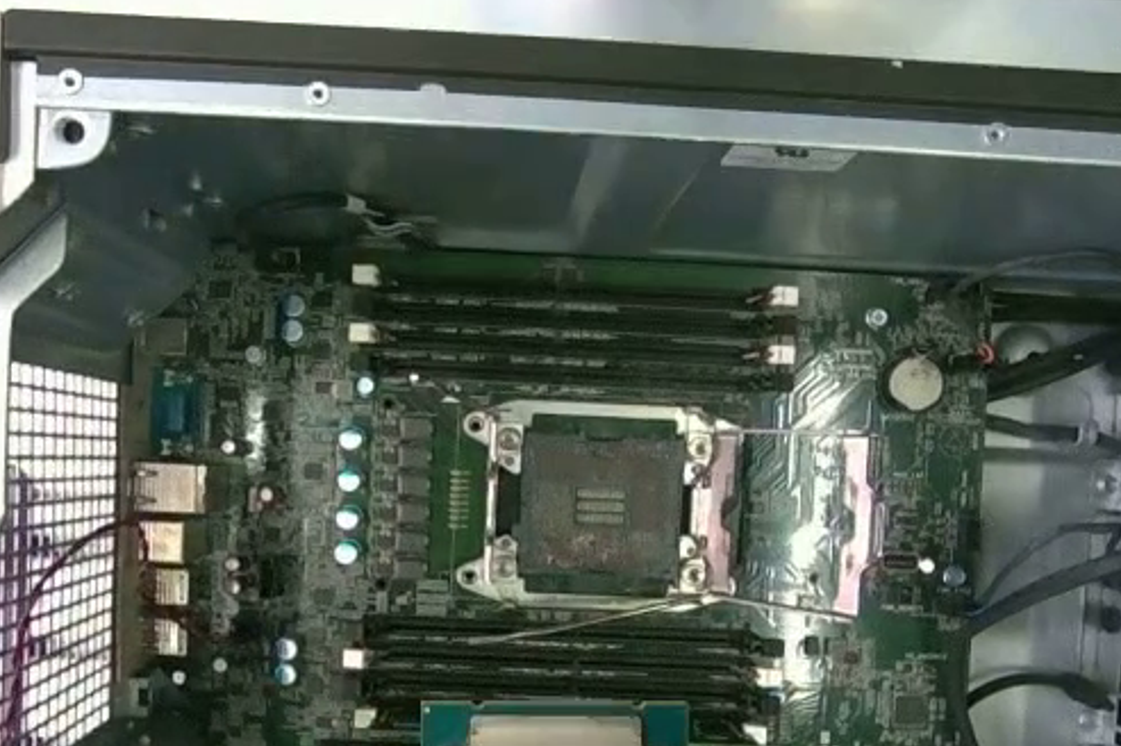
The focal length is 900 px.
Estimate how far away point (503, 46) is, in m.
0.180
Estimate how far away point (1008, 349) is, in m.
0.352
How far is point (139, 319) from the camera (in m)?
0.263
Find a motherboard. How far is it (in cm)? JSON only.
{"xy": [439, 474], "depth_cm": 33.3}
